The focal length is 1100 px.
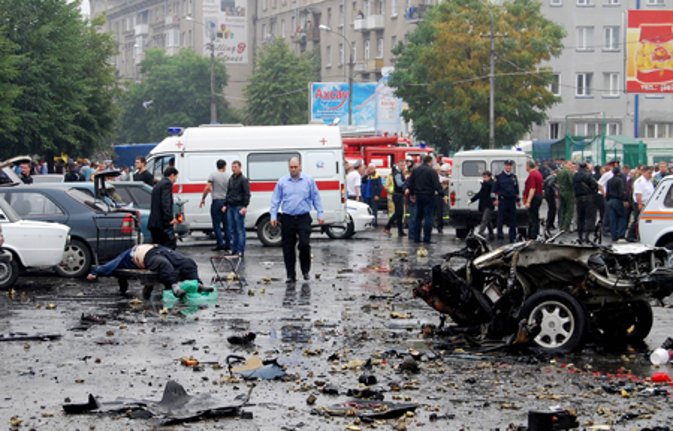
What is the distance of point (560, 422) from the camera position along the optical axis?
7.29 m

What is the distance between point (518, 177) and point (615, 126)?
48.0 meters

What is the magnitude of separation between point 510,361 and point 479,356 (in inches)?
13.0

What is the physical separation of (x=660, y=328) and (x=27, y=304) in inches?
312

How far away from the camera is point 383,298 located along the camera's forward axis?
48.8ft

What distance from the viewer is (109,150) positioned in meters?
68.0

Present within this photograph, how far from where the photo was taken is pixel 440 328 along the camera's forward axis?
465 inches

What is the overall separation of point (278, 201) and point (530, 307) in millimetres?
6850

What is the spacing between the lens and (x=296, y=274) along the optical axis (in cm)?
1834

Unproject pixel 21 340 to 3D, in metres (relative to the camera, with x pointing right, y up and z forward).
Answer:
(-3.27, -1.30, 11.23)

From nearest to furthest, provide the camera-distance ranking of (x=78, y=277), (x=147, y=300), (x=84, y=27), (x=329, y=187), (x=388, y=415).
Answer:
1. (x=388, y=415)
2. (x=147, y=300)
3. (x=78, y=277)
4. (x=329, y=187)
5. (x=84, y=27)

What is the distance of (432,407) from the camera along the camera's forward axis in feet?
26.8

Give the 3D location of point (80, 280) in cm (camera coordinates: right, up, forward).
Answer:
(-414, -105, 1754)

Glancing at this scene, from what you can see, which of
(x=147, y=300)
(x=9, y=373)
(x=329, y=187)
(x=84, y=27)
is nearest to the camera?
(x=9, y=373)

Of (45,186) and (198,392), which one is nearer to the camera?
(198,392)

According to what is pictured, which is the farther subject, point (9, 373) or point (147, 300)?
point (147, 300)

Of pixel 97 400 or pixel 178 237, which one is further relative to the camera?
pixel 178 237

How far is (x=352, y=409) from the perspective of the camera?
318 inches

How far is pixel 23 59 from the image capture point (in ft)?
165

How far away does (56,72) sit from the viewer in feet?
172

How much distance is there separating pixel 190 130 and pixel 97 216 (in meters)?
7.26

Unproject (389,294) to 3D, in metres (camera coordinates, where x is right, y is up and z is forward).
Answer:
(0.75, -1.10, 15.43)

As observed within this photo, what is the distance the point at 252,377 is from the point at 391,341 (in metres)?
2.36
